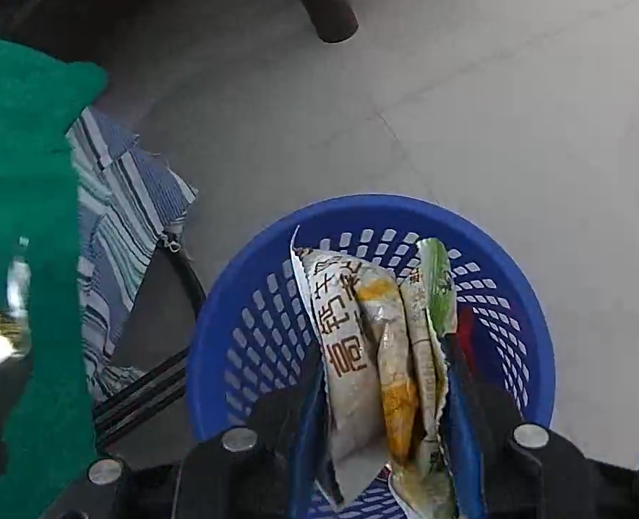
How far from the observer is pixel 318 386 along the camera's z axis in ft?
0.316

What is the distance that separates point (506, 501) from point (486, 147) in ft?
1.852

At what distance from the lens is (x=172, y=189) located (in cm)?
57.2

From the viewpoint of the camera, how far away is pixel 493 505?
58mm

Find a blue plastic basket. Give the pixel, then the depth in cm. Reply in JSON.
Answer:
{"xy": [496, 269], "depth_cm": 27.0}

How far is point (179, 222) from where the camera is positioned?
0.645 m

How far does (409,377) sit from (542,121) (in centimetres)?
56.9

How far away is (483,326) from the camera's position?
40.6 cm

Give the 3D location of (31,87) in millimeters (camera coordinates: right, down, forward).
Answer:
(-250, -141, 300)

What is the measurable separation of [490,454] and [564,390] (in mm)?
453

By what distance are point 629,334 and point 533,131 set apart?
0.980 feet

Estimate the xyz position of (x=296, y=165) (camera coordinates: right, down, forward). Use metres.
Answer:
(-0.036, -0.137, 0.640)

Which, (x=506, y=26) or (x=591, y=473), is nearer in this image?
(x=591, y=473)

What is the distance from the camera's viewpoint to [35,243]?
20.8 centimetres

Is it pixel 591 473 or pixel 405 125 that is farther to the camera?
pixel 405 125

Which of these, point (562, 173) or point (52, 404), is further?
point (562, 173)

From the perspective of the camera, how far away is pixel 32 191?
0.710ft

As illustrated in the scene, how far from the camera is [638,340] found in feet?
1.365
